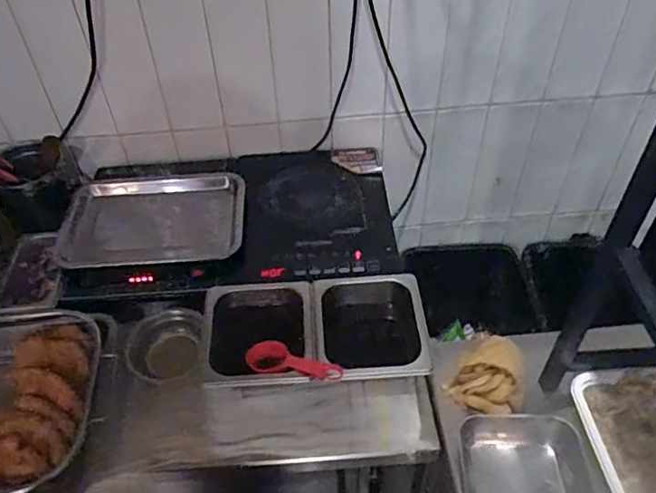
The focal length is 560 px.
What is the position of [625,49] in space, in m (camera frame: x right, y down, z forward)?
(0.521, -0.345, 1.001)

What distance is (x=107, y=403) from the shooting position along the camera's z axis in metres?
0.786

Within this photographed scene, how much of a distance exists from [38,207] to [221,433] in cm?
59.5

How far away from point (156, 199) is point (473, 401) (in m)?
0.670

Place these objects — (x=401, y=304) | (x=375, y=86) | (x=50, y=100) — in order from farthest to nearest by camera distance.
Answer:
(x=50, y=100)
(x=375, y=86)
(x=401, y=304)

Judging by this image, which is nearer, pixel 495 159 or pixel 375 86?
pixel 375 86

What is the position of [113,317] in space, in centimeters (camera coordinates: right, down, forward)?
(-34.5, 11.4, 89.3)

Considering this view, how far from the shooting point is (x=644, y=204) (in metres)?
0.571

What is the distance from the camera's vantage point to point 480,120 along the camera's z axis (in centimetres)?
110.5

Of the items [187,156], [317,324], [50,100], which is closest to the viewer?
[317,324]

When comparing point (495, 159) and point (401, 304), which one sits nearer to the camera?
point (401, 304)

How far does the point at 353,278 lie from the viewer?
0.890 meters

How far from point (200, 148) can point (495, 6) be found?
61.3 centimetres

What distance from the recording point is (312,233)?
0.980 meters

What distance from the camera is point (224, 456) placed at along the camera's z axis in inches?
30.07

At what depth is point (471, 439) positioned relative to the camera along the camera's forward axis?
773 millimetres

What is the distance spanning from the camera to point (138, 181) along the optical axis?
1.080 metres

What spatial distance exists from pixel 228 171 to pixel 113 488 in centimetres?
56.7

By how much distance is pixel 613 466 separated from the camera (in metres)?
0.719

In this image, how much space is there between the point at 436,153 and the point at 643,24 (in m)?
0.409

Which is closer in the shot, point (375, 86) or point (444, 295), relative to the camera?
point (375, 86)

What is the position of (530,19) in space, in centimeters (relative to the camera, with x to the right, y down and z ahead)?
(34.3, -38.4, 96.3)

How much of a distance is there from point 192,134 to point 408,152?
440 millimetres
